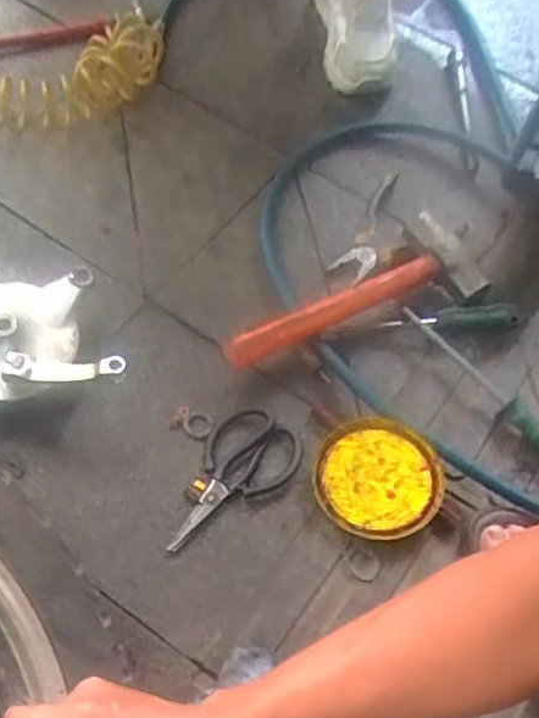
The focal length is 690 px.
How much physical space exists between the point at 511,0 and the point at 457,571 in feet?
3.34

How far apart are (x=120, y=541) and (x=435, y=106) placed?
0.71 metres

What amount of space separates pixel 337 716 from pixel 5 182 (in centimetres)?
74.3

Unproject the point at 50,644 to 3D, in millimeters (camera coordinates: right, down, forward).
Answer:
(-170, 221, 492)

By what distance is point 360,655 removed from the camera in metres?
0.39

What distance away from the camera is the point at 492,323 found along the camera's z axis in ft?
2.74

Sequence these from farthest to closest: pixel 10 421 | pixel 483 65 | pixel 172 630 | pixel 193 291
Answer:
pixel 483 65 → pixel 193 291 → pixel 10 421 → pixel 172 630

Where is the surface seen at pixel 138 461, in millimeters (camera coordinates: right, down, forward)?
(-137, 107, 698)

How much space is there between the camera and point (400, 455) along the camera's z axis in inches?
28.30

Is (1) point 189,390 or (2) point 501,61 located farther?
(2) point 501,61

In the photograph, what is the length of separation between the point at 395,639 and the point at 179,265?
57.8 centimetres

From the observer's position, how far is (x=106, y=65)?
2.988 ft

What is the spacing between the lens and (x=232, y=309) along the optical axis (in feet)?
2.67

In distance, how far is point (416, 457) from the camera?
0.72 meters

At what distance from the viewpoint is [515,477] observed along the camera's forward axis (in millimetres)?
750

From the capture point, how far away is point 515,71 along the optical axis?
1087 mm

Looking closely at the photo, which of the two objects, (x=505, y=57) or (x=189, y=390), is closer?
(x=189, y=390)

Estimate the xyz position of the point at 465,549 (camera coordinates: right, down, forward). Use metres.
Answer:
(0.195, 0.193, 0.697)

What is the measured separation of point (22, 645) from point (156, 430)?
0.926 ft

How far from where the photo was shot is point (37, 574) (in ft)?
1.68

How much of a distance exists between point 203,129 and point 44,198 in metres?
0.23

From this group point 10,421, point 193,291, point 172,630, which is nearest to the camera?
point 172,630

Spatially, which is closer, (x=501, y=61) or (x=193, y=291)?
(x=193, y=291)
